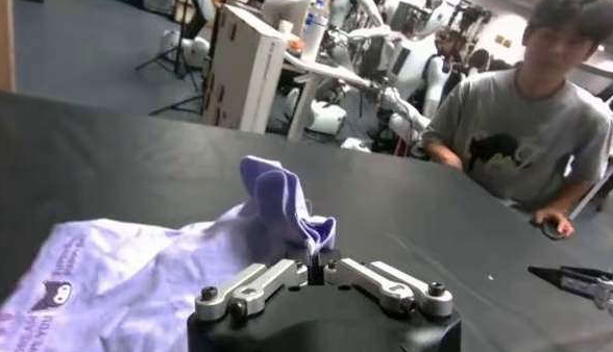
> What's the camera depth reading for the spot at (64, 244) in centimeters? No need to be exact.
30
> Depth to the spot at (18, 300), please. In centimeters, please. No need to be exact.
25
> Need depth of the spot at (29, 231) from the camera. In centimeters, please. No need to be exact.
31
> Check which of the spot at (173, 145) and the spot at (407, 191) is farther from the camera.
spot at (407, 191)
> Would the spot at (44, 126) be farther from the viewpoint than the spot at (405, 117)?
no
> What is the distance between the spot at (18, 300) and the spot at (407, 191), measured point to point in centimeters? No need to be exact.
60
